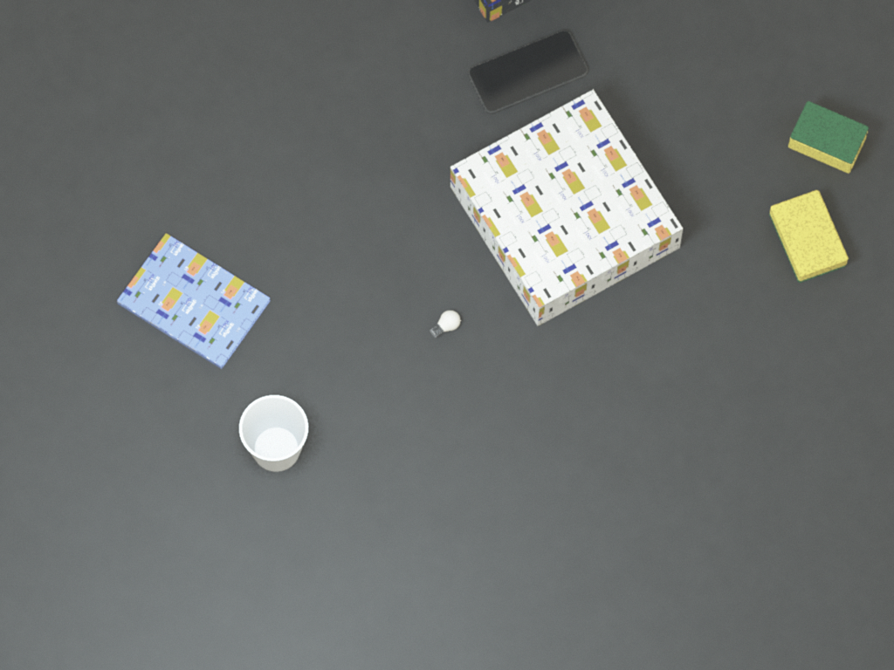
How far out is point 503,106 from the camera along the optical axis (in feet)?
17.956

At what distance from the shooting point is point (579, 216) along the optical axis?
5.346 m

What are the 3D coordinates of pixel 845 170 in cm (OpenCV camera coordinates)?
(55.1, -22.7, 544.4)

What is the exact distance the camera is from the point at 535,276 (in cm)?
531.7

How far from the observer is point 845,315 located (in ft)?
17.655

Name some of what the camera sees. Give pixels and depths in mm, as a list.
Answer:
- bulb (446, 323): 5350 mm
- sponge (828, 137): 5425 mm

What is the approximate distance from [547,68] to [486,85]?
89mm

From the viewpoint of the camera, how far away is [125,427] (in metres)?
5.326

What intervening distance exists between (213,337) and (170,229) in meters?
0.174

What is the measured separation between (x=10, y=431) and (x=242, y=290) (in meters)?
0.369

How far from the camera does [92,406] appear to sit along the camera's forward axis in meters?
5.335

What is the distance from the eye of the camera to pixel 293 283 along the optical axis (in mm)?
5394

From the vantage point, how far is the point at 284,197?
214.03 inches

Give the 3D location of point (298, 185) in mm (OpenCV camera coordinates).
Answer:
(-206, -207, 5442)

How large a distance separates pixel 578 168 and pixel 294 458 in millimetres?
558
